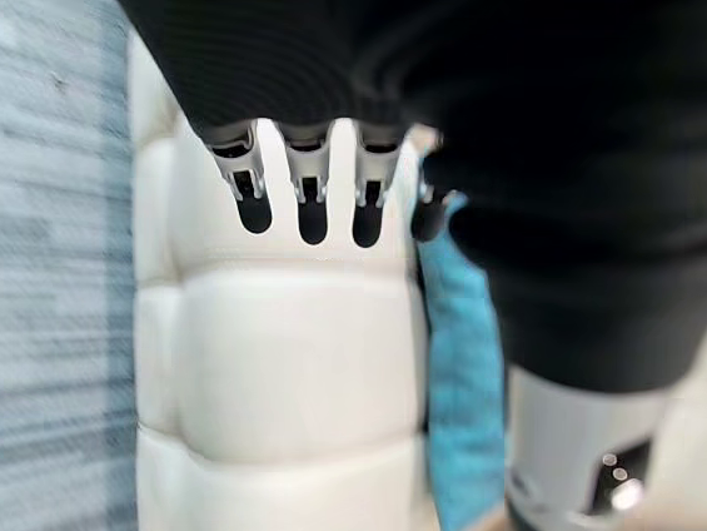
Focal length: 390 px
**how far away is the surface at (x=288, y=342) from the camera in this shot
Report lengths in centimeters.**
37.3

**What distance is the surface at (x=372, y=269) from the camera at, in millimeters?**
432

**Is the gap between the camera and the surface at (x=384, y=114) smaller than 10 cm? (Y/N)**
Y

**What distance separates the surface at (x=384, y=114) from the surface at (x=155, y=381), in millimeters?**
515

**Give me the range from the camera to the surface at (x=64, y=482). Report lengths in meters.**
0.540

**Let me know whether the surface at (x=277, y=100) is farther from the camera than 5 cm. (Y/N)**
Y

